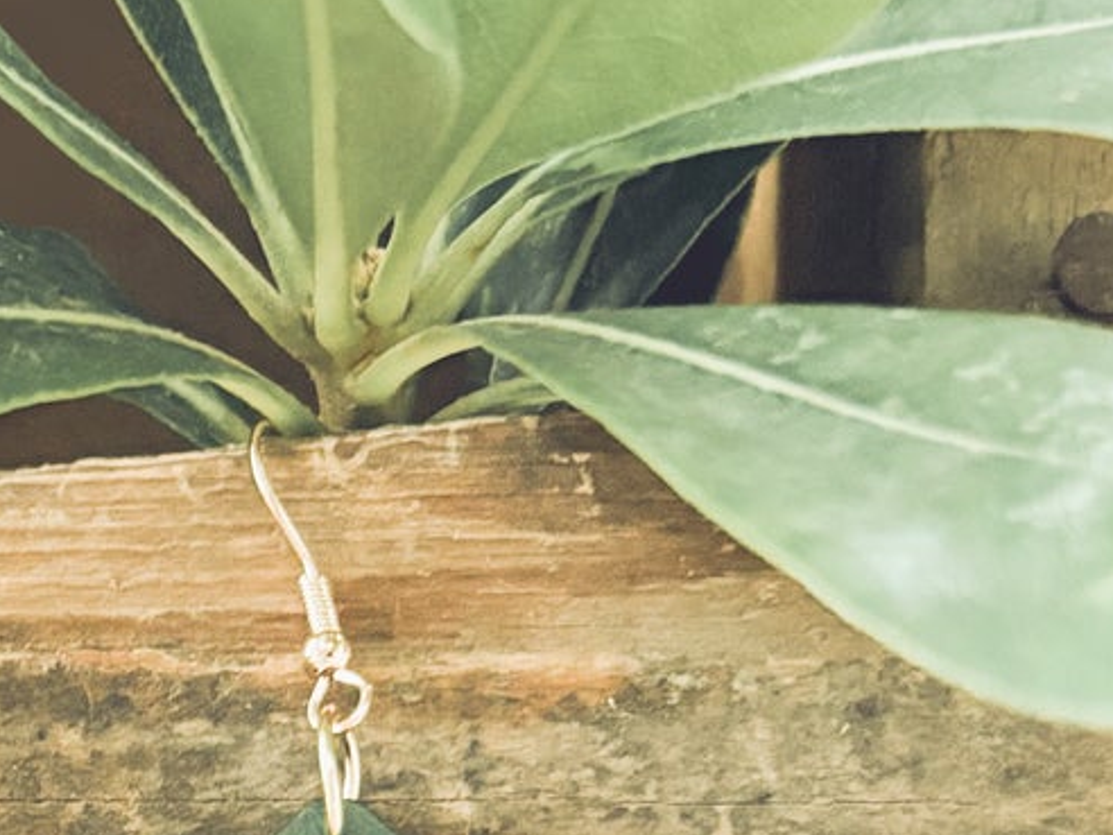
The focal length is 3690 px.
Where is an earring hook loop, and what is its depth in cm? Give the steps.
Position in the image: (322, 661)
Edges: (256, 435), (340, 831)
Size in the image = √((340 − 256)² + (831 − 435)²) = 405 px
Physical size ≈ 2.1 cm
Depth = focal length × physical size ÷ size in the image = 3690 × 2.1 ÷ 405 = 19.1 cm
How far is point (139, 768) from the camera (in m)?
0.193
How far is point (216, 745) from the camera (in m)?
0.193
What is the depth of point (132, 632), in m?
0.194
